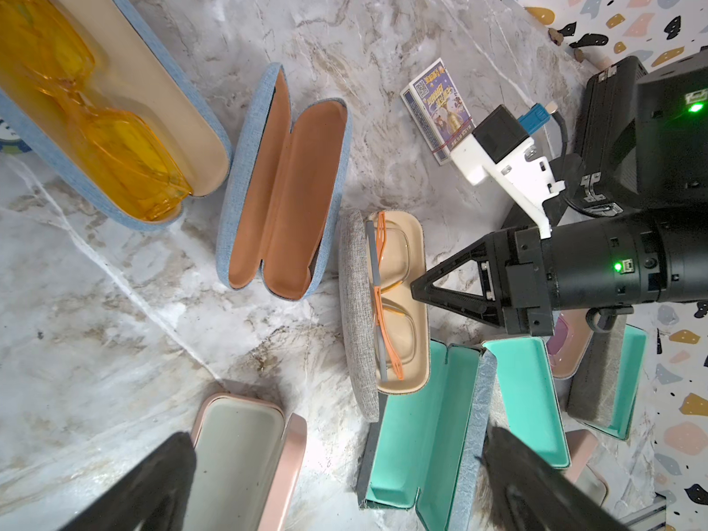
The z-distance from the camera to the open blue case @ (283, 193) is 25.1 cm.
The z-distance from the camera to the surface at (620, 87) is 46.3 cm.
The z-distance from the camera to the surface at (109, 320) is 19.8 cm.
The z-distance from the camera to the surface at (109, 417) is 19.5 cm.
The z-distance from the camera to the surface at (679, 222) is 17.3 cm.
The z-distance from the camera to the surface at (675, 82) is 15.0 cm.
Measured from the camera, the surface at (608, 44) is 52.9 cm away.
